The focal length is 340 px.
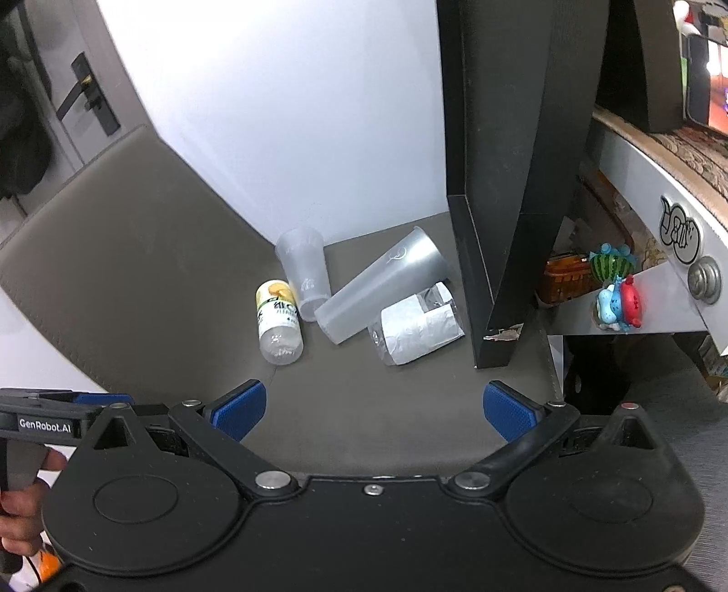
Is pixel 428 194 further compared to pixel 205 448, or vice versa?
pixel 428 194

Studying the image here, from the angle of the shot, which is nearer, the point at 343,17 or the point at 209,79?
the point at 343,17

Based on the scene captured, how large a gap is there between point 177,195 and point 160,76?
0.242 m

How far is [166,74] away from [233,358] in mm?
511

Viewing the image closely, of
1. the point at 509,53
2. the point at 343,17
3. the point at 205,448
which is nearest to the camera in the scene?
the point at 205,448

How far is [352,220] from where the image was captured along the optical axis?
63.5 centimetres

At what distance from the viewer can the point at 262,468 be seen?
0.197ft

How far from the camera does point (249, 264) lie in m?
0.571

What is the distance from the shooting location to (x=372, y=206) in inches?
23.98

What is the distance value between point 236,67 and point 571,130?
51.0cm

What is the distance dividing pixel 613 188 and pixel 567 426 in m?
0.473

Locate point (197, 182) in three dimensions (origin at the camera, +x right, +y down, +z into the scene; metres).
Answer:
(-0.307, -0.213, 0.509)

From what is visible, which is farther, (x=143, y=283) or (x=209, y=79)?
(x=209, y=79)

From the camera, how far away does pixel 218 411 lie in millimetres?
95

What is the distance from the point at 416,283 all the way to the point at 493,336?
151 mm

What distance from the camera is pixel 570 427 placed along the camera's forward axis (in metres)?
0.075

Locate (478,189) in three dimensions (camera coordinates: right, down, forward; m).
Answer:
(0.153, -0.167, 0.457)

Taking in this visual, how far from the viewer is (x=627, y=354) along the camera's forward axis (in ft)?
1.414

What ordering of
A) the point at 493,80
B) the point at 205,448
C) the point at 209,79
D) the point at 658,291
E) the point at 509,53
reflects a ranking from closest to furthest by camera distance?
the point at 205,448 < the point at 658,291 < the point at 509,53 < the point at 493,80 < the point at 209,79

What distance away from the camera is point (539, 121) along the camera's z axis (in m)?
0.151

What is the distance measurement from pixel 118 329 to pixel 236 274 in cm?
23.7

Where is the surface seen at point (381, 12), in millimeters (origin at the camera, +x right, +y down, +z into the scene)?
(12, -414, 349)

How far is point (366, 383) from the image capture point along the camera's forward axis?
0.411m
